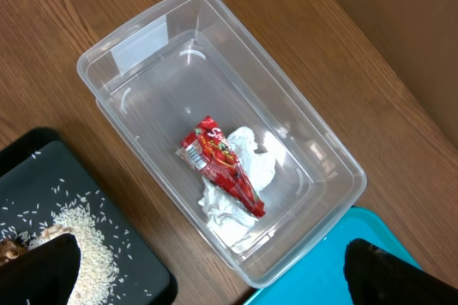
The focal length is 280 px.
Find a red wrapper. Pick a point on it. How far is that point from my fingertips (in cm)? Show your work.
Where the fingertips would meet: at (211, 250), depth ≈ 9.5 cm
Red wrapper: at (207, 153), depth ≈ 33.7 cm
Forward = object depth − fingertip depth = 33.7 − 9.5 = 24.2 cm
Right of the fingertips ≈ -0.7 cm
Down from the fingertips ≈ -3.1 cm
Total distance = √(forward² + right² + down²) = √(24.2² + (-0.7)² + (-3.1)²) = 24.4 cm
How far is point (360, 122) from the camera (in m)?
0.453
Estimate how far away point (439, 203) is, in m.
0.452
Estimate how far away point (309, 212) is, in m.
0.403
